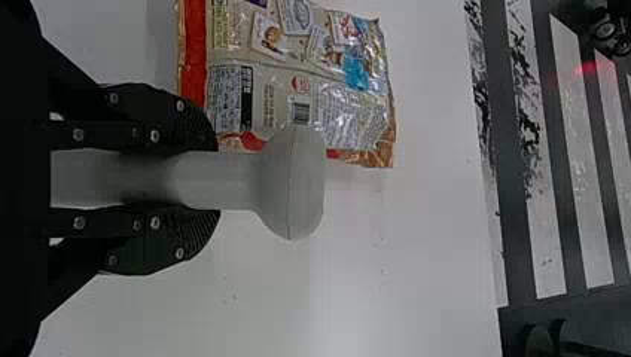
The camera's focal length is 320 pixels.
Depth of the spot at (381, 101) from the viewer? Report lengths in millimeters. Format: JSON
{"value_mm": 312}
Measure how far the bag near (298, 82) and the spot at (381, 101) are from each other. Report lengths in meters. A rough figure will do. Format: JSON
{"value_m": 0.09}
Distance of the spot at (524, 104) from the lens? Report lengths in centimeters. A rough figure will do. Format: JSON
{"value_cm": 223}
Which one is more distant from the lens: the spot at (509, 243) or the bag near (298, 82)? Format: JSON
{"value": "spot at (509, 243)"}
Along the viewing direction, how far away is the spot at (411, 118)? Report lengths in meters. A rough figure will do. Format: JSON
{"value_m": 0.42}
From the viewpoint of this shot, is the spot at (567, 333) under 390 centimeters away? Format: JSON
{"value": true}
